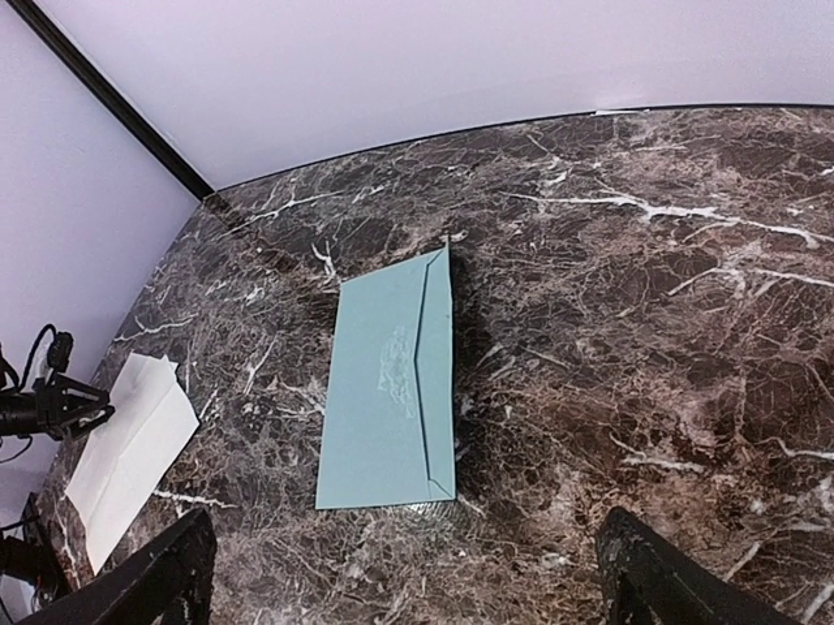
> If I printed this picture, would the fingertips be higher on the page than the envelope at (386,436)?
no
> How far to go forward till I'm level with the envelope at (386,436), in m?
0.181m
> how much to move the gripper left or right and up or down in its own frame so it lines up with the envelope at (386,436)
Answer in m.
0.014m to the left; 0.127m down
